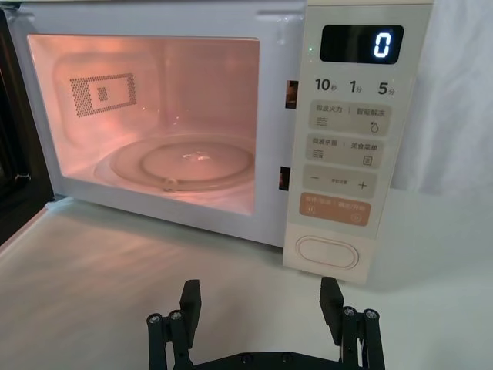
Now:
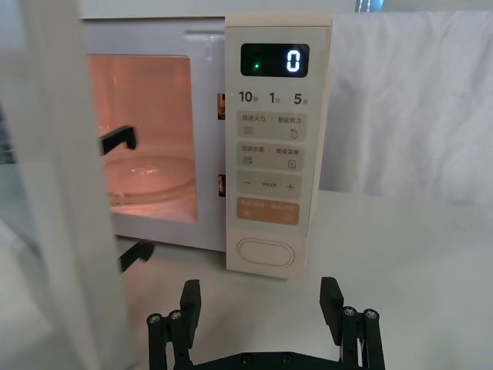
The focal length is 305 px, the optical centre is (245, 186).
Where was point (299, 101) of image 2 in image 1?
[384, 91]
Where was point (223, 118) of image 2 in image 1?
[291, 107]
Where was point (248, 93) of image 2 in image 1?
[325, 81]
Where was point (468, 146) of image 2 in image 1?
out of view
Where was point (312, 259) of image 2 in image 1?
[371, 261]
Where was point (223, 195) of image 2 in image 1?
[284, 188]
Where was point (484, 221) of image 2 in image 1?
out of view
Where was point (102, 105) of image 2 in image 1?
[154, 89]
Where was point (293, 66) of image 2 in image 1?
[381, 51]
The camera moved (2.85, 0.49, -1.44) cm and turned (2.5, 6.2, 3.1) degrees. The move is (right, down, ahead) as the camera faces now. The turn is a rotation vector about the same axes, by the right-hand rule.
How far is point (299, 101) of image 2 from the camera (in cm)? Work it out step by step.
Match in image 1: (384, 91)
Lens distortion: small
Corrected for the turn = (384, 91) rotated by (-2.5, -6.2, -3.1) degrees = (340, 103)
Disparity in x = 340 − 299 = 41 px
Pixels from centre = 340 − 245 = 95 px
Depth = (focal length × move right − pixels from centre × move ahead) / disparity = (305 × 2.85 − 95 × (-1.44)) / 41 = (869.25 − (-136.8)) / 41 = 1006.05 / 41 = 24.5 cm
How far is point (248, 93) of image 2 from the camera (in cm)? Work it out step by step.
Match in image 1: (325, 81)
Lens distortion: small
Corrected for the turn = (325, 81) rotated by (-2.5, -6.2, -3.1) degrees = (285, 95)
Disparity in x = 285 − 248 = 37 px
Pixels from centre = 285 − 245 = 40 px
Depth = (focal length × move right − pixels from centre × move ahead) / disparity = (305 × 2.85 − 40 × (-1.44)) / 37 = (869.25 − (-57.6)) / 37 = 926.85 / 37 = 25.1 cm
